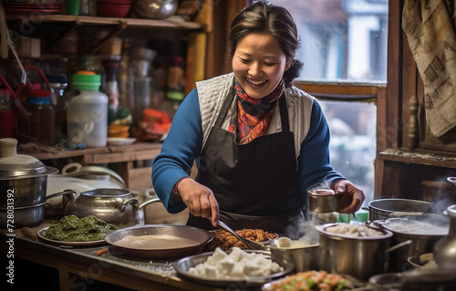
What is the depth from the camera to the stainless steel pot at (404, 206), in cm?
285.2
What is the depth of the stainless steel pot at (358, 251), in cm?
208.4
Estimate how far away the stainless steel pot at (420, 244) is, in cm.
219.5
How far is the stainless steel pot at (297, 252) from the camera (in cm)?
218.4
